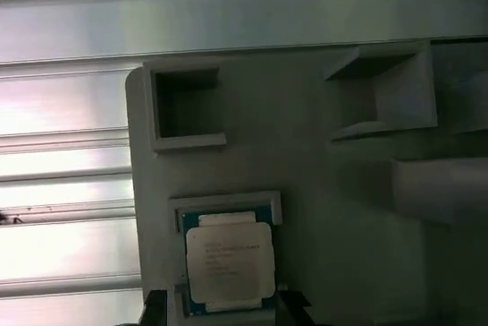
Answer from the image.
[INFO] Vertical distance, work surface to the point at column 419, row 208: 1.7 centimetres
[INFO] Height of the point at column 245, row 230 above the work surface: 1.7 centimetres
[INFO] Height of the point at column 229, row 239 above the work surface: 1.8 centimetres
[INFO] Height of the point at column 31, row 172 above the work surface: 0.0 centimetres
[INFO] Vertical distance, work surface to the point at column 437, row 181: 3.3 centimetres
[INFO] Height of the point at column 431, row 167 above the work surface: 2.9 centimetres
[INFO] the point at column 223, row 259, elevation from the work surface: 1.8 centimetres
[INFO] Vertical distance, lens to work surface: 19.3 centimetres
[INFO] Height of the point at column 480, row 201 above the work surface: 5.5 centimetres
